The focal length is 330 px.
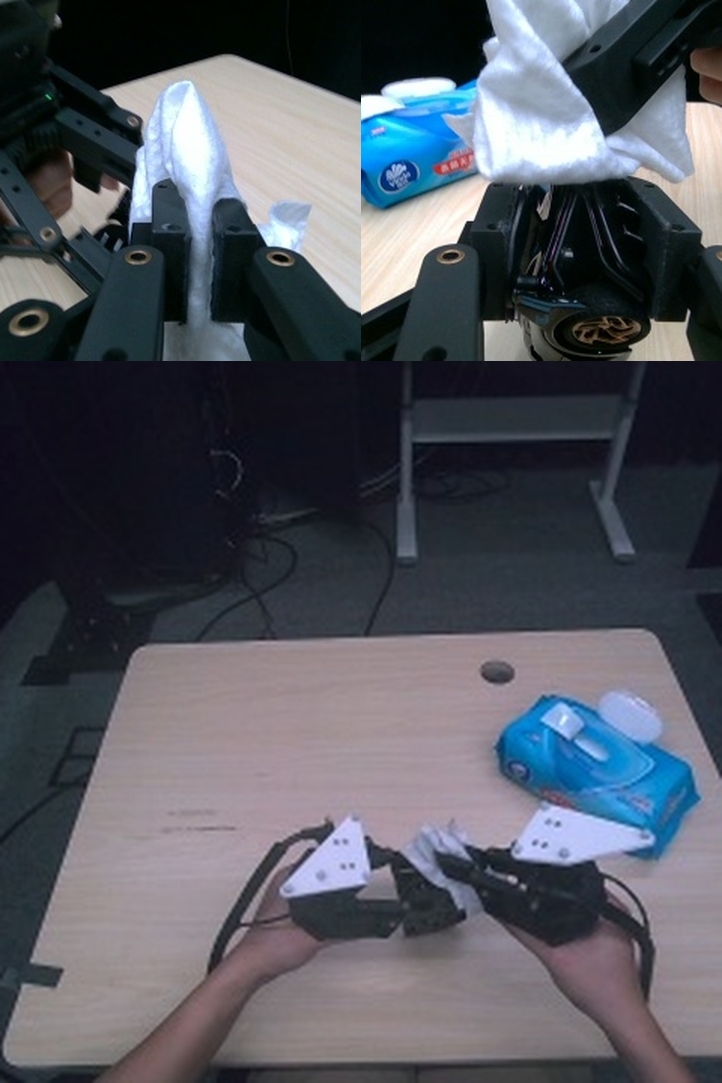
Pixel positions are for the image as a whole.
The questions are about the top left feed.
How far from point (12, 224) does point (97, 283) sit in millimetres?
41

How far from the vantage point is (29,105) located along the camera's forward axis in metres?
0.14

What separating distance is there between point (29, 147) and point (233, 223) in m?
0.11

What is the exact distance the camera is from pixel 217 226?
0.08 m

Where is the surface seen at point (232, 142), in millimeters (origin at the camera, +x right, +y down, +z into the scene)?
(68, -50, 437)

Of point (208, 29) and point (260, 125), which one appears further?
point (208, 29)

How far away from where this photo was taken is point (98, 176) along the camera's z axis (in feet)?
0.57

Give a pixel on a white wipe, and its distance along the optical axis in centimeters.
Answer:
(188,166), 9.2 centimeters

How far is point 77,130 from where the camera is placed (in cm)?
14.8

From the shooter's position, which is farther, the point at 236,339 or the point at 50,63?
the point at 50,63

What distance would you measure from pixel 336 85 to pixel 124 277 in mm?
1665

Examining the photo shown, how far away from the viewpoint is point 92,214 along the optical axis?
0.33 metres

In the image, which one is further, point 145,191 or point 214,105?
point 214,105

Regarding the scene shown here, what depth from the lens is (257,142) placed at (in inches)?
17.22

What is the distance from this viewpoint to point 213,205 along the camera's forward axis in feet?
0.30

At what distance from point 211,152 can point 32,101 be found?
94mm

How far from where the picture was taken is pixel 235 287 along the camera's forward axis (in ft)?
0.26

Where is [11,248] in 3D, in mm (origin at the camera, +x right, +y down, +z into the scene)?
(-64, 26, 119)
